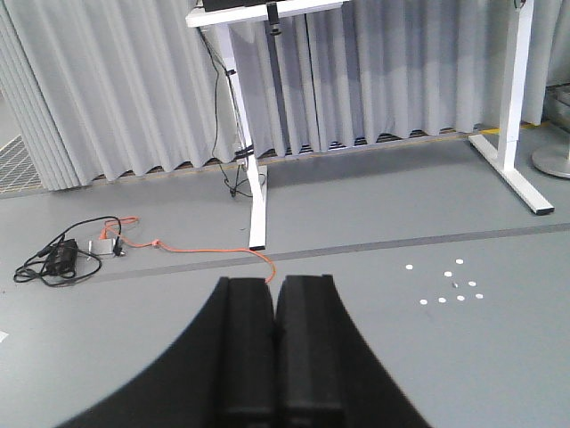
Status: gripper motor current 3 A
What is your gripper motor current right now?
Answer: My gripper motor current is 3 A.
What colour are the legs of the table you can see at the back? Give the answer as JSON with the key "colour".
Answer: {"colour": "white"}
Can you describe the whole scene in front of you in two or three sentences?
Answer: I'm looking across a smooth grey floor towards a desk or table with white legs, with a pale ridged wall or curtain behind it. On the left, a black device with a coiled cable lies on the floor near an orange cable, and a few small white pieces are scattered on the right. My dark gripper is at the bottom of the view.
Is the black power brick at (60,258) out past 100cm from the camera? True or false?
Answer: true
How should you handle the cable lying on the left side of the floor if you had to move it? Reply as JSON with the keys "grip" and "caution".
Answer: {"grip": "pinch it gently and lift slowly", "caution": "avoid pulling hard, as it may be attached to something"}
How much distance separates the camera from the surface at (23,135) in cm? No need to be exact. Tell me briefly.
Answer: Maybe 220cm.
